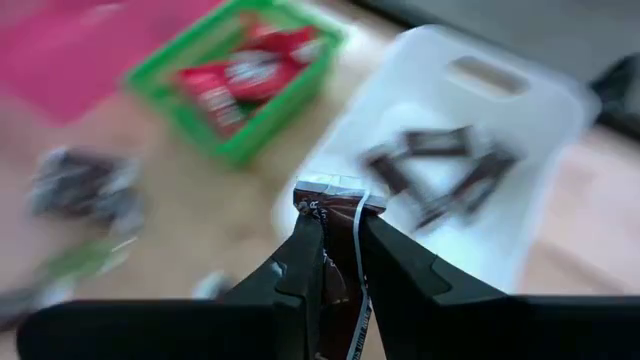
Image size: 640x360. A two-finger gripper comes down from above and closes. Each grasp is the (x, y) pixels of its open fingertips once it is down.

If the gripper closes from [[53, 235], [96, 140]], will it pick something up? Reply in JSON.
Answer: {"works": true}

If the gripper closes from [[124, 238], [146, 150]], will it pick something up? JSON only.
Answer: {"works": false, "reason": "slips"}

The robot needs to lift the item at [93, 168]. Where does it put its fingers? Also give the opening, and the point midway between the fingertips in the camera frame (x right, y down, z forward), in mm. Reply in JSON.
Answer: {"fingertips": [[70, 232], [111, 148]], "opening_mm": 77, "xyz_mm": [-189, 8, 270]}

